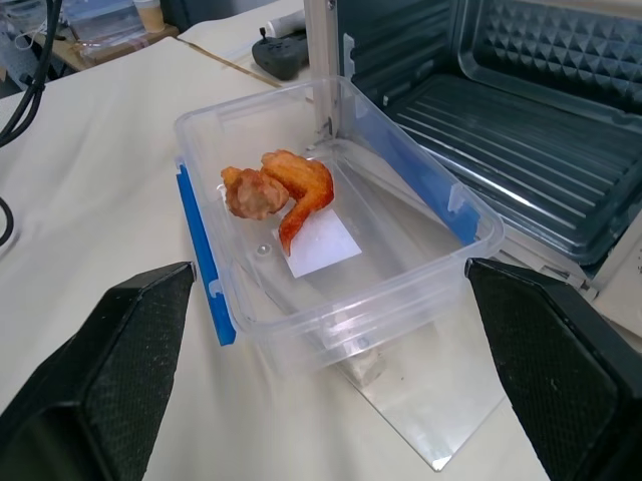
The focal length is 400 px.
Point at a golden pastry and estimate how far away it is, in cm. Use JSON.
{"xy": [276, 190], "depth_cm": 29.0}
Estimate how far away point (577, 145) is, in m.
0.324
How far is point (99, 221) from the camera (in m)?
0.366
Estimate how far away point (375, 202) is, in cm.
34.1
